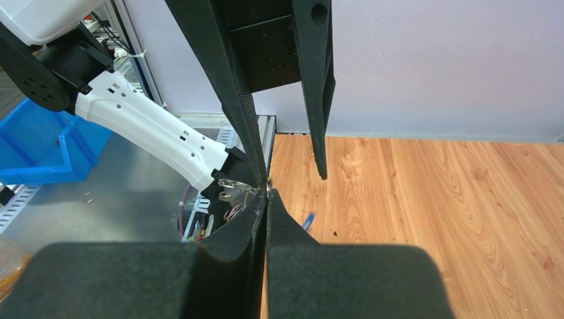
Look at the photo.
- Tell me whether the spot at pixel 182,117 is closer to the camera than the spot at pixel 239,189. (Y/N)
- N
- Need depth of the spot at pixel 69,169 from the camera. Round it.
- about 21 in
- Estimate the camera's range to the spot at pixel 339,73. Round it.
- about 25 in
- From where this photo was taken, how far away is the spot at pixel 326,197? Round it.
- about 22 in
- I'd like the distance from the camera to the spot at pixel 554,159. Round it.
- about 24 in
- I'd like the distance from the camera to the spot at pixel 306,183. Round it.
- about 23 in
